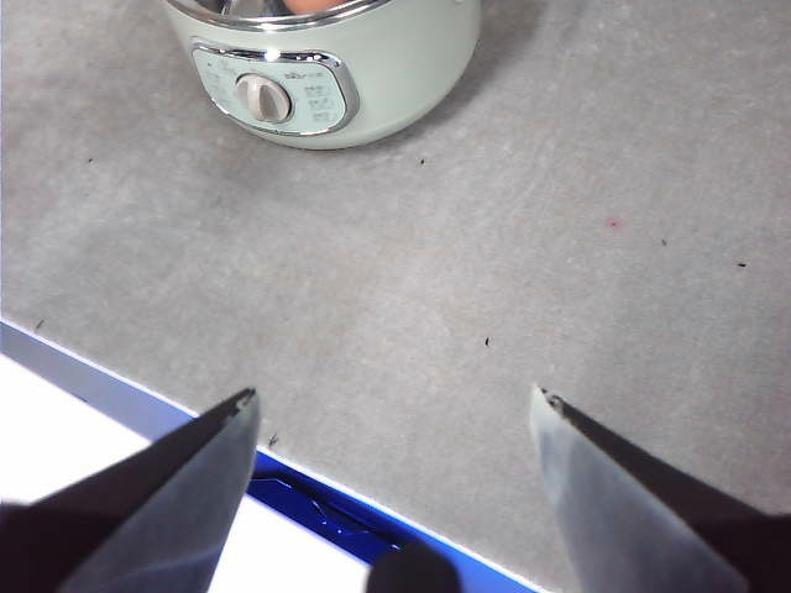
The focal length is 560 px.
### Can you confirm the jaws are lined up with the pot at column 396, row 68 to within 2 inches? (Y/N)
N

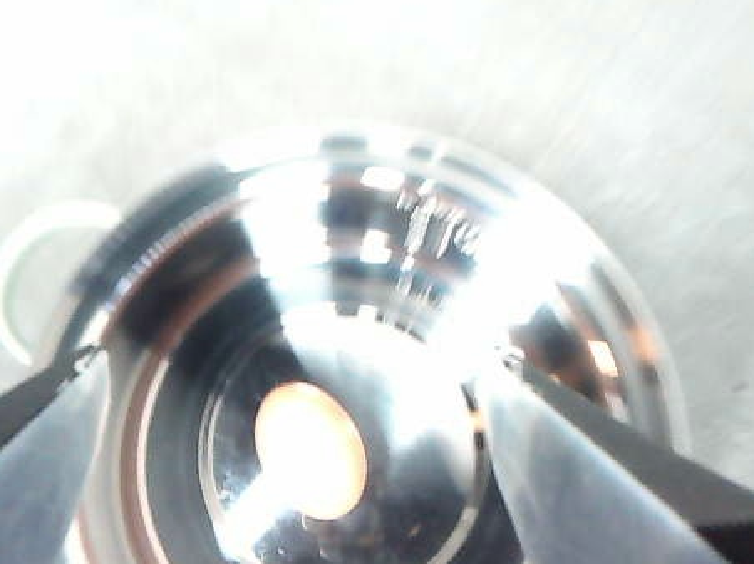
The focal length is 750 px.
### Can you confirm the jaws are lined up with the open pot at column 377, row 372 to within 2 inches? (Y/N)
N

